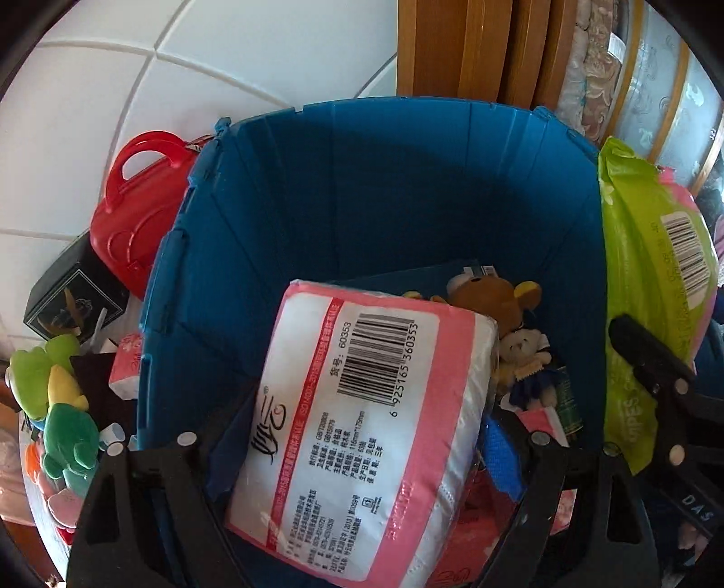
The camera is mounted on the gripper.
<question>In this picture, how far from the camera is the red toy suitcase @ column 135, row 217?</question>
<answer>29.8 centimeters</answer>
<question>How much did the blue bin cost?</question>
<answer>The photo doesn't show what the blue bin cost.</answer>
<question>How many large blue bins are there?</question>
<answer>One</answer>
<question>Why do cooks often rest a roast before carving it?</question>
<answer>So it keeps more of its juices</answer>
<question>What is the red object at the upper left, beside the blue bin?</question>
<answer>A small red case with a handle</answer>
